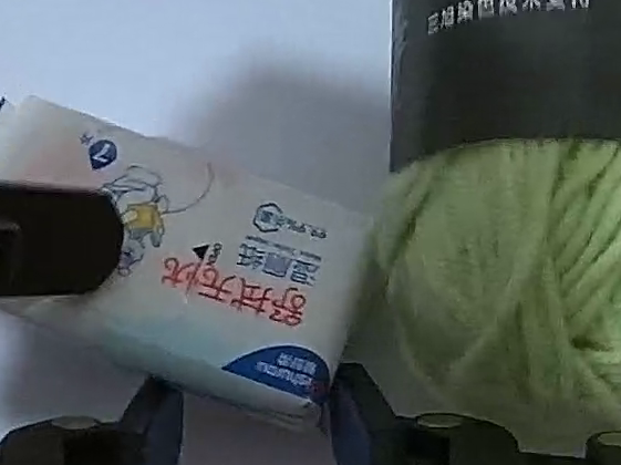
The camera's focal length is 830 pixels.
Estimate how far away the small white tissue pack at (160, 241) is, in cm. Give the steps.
Real size: about 4.2 cm
Edges: (117, 360), (195, 149)
Size in pixels = sqrt((195 - 117)^2 + (360 - 149)^2) = 225 px
Depth = focal length * real size / size in pixels = 830 * 4.2 / 225 = 15.5 cm
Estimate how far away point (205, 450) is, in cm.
17.4
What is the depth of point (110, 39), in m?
0.197
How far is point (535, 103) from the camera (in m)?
0.112
